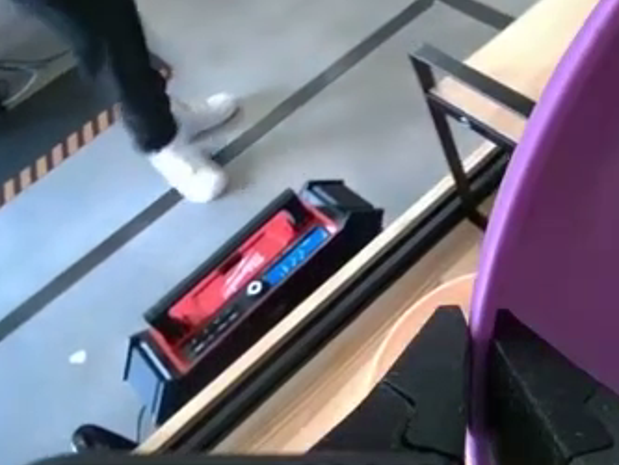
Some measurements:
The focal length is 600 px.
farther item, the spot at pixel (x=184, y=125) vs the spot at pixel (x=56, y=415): The spot at pixel (x=184, y=125)
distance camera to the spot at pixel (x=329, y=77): 7 feet
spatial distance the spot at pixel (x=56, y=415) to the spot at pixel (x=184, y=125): 3 feet
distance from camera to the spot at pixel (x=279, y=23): 8 feet
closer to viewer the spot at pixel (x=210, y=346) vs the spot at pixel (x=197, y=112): The spot at pixel (x=210, y=346)
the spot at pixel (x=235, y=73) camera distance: 8 feet
